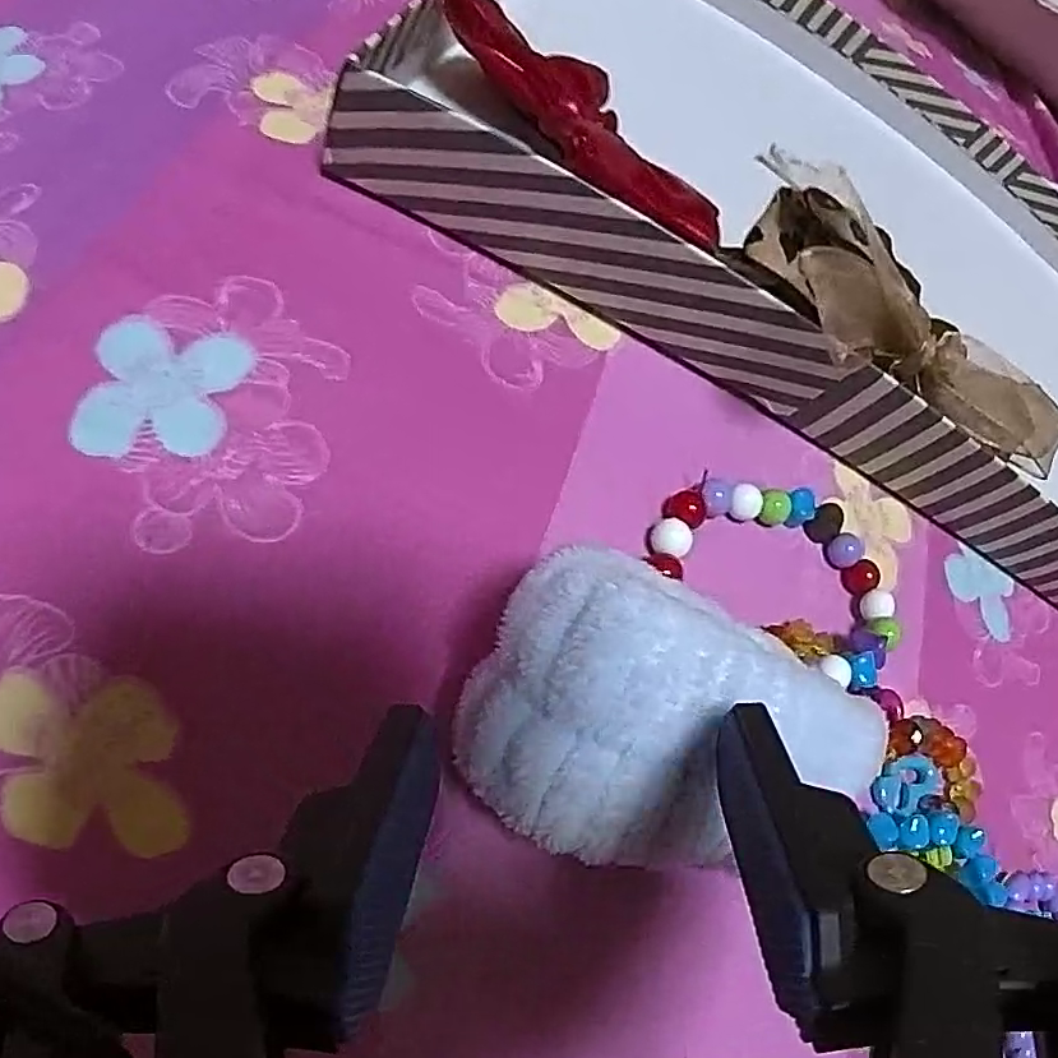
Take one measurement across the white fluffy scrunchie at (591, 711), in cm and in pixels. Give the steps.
Physical size ~ 4.9 cm
Edge pixels: (591, 861), (733, 618)
Apparent size = sqrt((733 - 591)**2 + (861 - 618)**2) = 281 px
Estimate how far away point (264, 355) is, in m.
0.163
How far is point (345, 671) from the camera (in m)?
0.147
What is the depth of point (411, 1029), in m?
0.124
